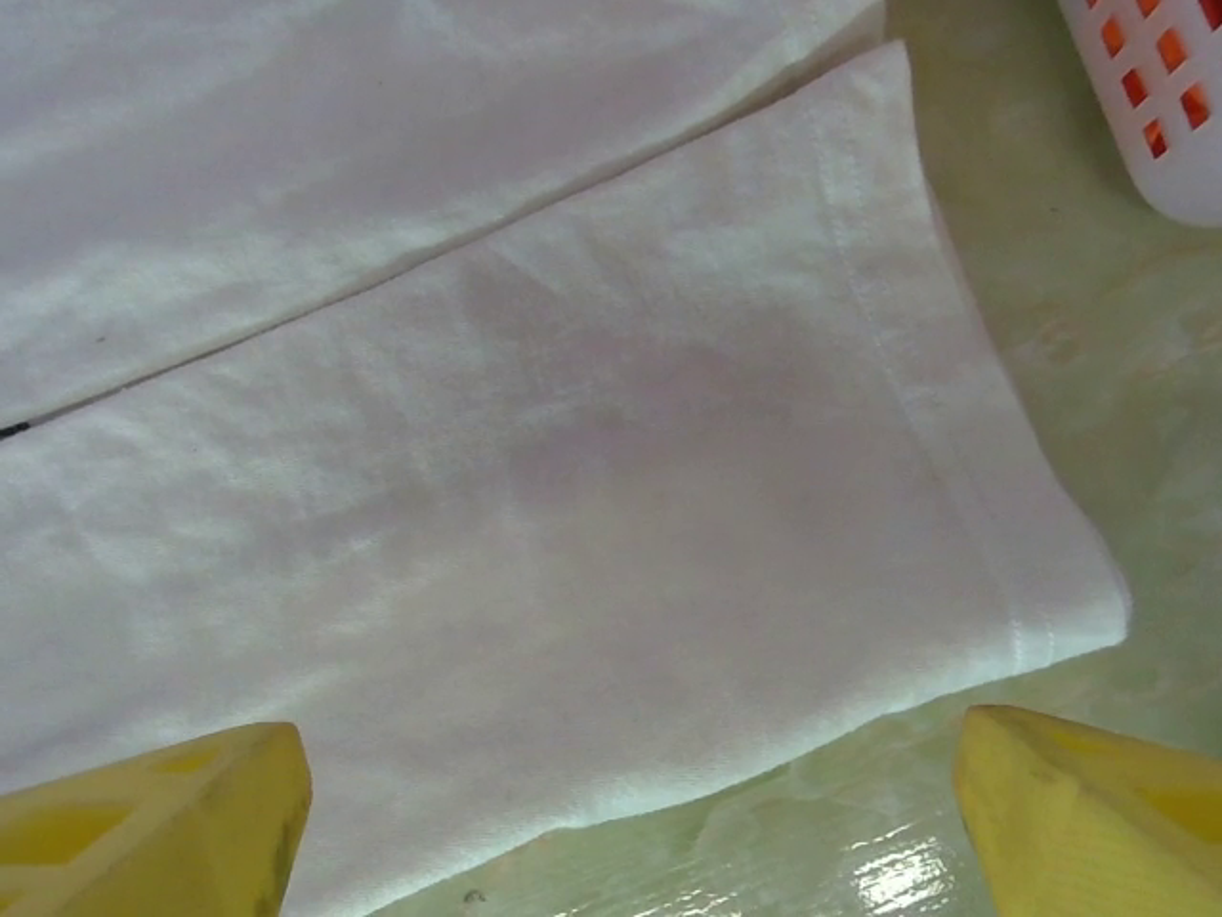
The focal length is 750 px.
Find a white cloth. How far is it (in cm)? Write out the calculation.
Position in the image: (663, 488)
Opposite edges: (395, 282), (613, 814)
Span in pixels = sqrt((613 - 395)**2 + (814 - 282)**2) = 575 px
Physical span ~ 12.4 cm
Distance from the camera = focal length * physical span / span in pixels = 750 * 12.4 / 575 = 16.2 cm
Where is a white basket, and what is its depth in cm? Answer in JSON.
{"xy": [1152, 52], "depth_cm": 12.8}
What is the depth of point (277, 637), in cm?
16.1
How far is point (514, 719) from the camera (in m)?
0.16
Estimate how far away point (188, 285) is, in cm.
16.5
